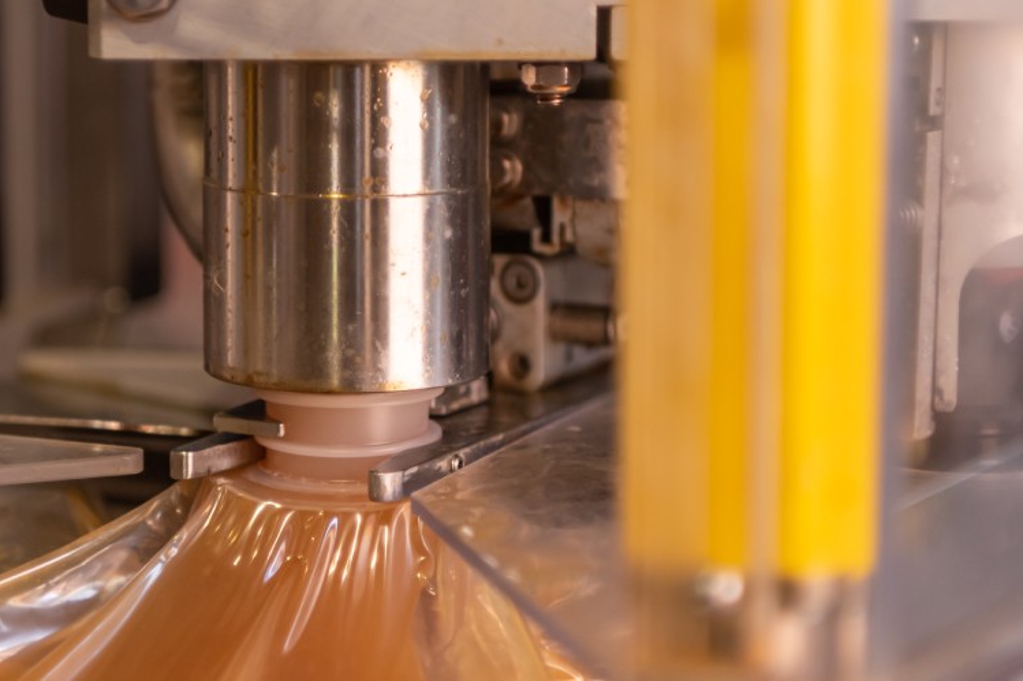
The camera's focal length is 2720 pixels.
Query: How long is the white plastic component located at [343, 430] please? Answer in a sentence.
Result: Measured end to end, the white plastic component located at [343, 430] is approximately 4 cm.
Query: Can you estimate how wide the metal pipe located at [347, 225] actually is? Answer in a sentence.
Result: The span of the metal pipe located at [347, 225] from edge to edge is 6 cm.
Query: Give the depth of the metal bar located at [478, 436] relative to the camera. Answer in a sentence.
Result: The metal bar located at [478, 436] lies at roughly 61 cm from the camera.
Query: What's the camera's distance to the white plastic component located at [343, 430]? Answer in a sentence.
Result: The distance between the camera and the white plastic component located at [343, 430] comes out to 59 cm.
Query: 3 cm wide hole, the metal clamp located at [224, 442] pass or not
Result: Yep
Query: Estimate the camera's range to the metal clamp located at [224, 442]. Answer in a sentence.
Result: Along the camera's viewing axis, the metal clamp located at [224, 442] is 60 cm out.
